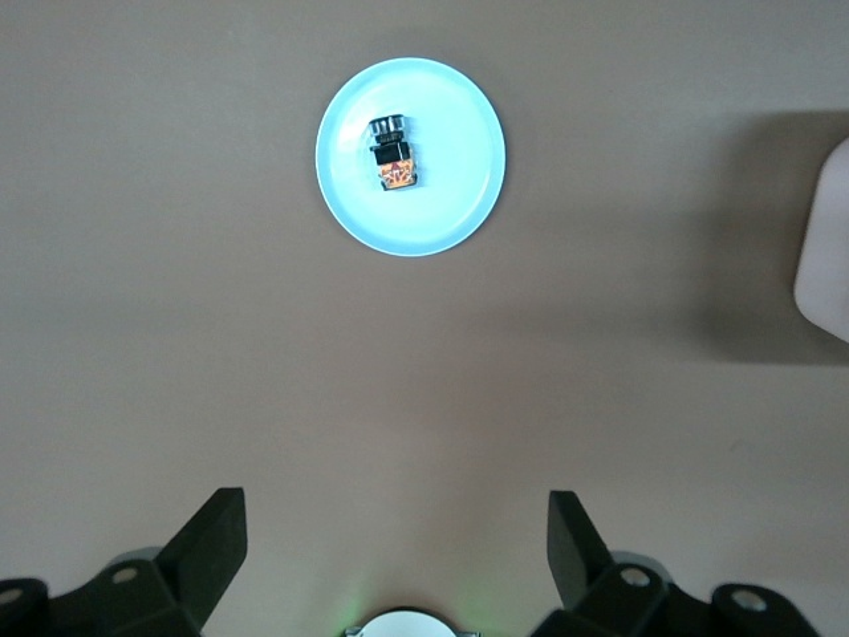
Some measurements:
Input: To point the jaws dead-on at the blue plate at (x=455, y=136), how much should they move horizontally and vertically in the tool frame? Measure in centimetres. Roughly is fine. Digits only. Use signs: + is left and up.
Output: -4, 22
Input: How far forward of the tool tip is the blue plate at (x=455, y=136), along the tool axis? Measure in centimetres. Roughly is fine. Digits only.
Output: 36
